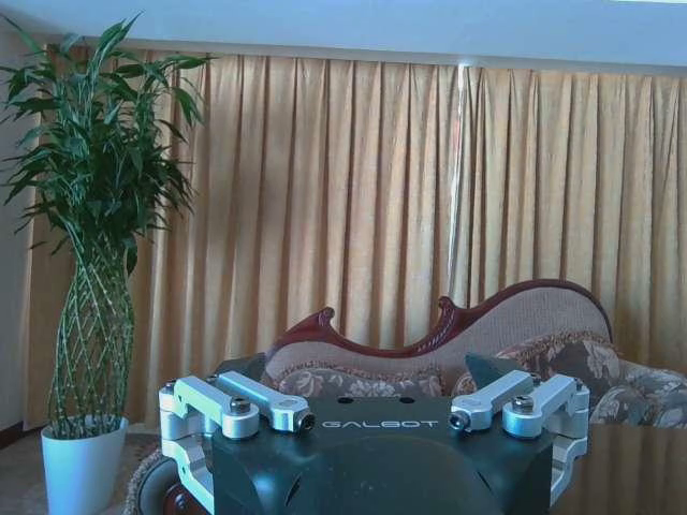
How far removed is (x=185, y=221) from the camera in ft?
8.308

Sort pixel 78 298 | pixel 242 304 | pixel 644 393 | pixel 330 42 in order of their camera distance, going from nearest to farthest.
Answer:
pixel 644 393, pixel 78 298, pixel 330 42, pixel 242 304

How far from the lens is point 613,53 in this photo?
2215 mm

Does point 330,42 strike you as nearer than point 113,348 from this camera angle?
No

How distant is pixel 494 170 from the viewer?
2.593 metres

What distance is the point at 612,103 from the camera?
102.79 inches

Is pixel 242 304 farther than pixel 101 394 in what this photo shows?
Yes

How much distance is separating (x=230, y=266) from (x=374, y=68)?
1.491 meters

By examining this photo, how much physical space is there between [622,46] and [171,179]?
235.4 cm

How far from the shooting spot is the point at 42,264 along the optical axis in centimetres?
248.4

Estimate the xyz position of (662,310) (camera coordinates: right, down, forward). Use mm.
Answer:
(1961, 293, 2585)

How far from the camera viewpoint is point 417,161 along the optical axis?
2561 mm

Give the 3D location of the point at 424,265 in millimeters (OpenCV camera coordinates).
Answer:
(475, 14, 2528)

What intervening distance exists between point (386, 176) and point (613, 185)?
1.411m

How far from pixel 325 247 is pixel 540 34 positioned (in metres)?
1.569

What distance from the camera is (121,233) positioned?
186.9 centimetres

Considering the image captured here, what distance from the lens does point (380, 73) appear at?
257.0 cm

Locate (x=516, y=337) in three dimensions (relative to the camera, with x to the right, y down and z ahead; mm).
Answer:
(785, 340, 1925)

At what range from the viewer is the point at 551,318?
1.951 metres

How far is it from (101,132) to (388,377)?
158.1 centimetres

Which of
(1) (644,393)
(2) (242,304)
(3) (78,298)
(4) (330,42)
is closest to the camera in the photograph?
(1) (644,393)

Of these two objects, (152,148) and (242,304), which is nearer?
(152,148)

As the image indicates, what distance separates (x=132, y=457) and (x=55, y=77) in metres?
1.891
